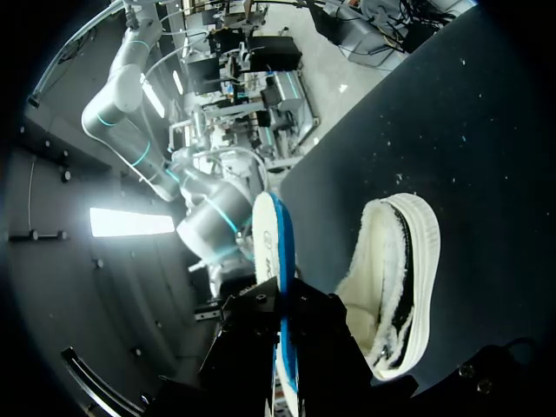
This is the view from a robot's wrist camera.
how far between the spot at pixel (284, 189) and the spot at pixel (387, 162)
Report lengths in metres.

That's roughly 0.499 m.

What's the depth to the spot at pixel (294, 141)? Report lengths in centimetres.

223.2 cm from the camera.

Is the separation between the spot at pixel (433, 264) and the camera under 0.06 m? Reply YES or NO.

NO

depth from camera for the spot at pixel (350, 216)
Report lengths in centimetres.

28.5 cm from the camera.

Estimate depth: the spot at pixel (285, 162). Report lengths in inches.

53.2 in.

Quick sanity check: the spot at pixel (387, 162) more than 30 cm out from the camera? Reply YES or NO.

NO

